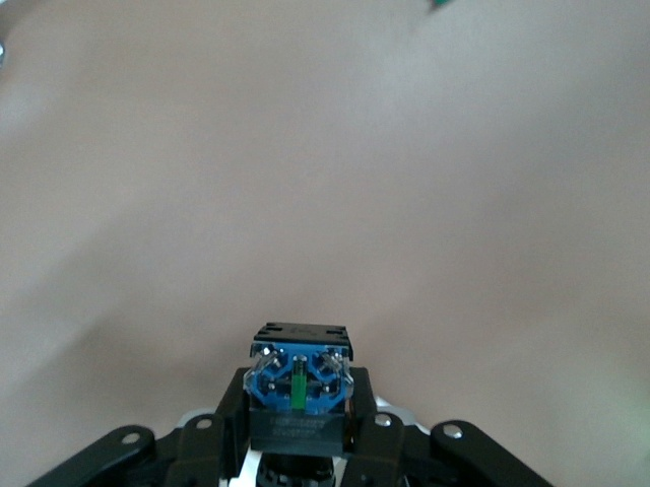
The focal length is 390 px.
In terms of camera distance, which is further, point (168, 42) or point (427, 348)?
point (427, 348)

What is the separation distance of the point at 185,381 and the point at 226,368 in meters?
0.064

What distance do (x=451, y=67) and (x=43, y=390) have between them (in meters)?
0.709

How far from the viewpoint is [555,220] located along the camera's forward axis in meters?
0.504

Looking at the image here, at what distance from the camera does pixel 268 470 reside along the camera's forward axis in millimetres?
139

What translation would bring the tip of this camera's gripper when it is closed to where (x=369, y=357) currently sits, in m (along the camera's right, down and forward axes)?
(0.068, 0.096, 0.379)

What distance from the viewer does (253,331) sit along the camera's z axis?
1.769 ft

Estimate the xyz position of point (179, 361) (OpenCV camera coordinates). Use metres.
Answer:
(-0.207, 0.164, 0.548)

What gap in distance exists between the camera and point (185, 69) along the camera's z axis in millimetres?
482

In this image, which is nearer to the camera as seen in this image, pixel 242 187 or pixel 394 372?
pixel 242 187

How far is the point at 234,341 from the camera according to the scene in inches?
21.33

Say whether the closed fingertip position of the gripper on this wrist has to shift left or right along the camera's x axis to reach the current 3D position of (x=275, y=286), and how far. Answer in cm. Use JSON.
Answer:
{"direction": "left", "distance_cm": 5.8}

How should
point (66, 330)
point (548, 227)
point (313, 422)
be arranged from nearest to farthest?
point (313, 422), point (548, 227), point (66, 330)

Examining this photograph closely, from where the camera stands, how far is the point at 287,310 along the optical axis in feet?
1.750

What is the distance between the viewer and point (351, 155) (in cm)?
49.6

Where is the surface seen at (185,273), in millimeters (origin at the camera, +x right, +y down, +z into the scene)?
(-191, 38, 527)

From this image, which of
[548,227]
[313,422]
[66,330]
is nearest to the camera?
[313,422]

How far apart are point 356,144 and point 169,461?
0.436 metres

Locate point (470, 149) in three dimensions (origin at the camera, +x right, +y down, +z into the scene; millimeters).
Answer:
(180, -120, 491)

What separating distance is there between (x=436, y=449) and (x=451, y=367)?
0.473 m

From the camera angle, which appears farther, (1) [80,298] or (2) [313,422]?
(1) [80,298]

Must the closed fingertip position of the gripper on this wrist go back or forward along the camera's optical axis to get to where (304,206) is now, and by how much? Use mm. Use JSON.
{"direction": "forward", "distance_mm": 345}

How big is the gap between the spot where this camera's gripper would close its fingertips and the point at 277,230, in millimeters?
364

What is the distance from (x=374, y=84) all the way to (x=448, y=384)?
41.2cm

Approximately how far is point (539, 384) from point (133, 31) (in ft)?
2.311

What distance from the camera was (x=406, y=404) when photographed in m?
0.553

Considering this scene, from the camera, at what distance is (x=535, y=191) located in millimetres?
498
